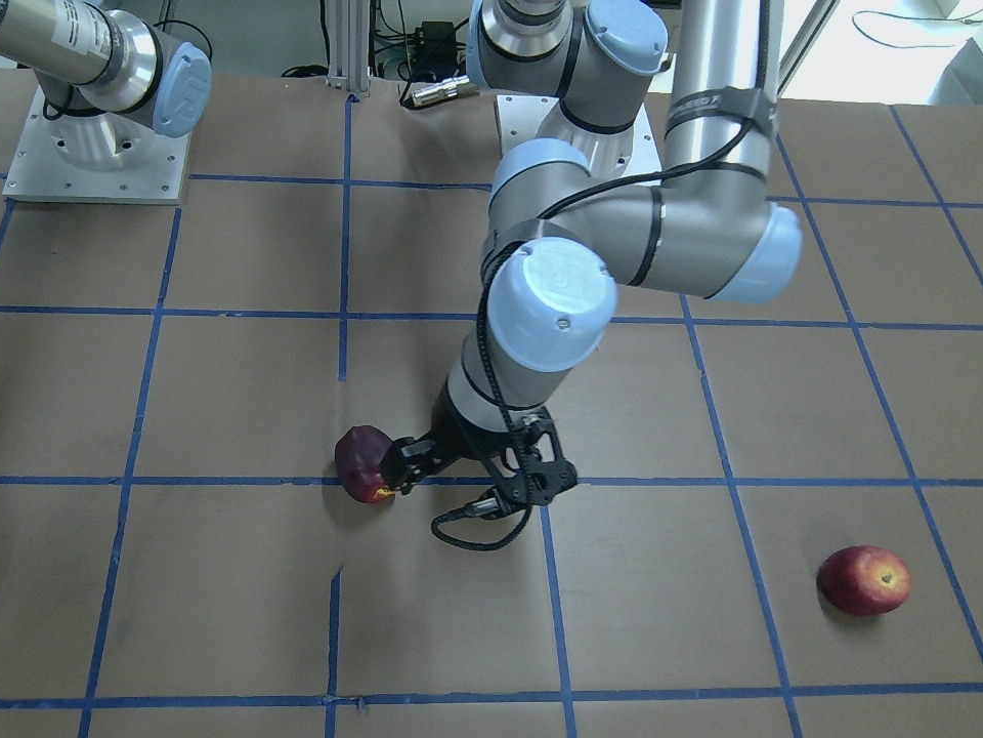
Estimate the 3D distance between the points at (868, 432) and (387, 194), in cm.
73.4
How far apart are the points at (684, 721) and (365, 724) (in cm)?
33.1
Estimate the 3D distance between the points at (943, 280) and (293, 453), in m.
0.977
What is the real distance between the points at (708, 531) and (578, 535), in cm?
15.5
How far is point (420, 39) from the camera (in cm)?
223.3
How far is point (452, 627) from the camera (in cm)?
77.3
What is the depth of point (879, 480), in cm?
88.7
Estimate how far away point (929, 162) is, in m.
1.171
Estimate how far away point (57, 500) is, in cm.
82.7
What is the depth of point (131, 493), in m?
0.834
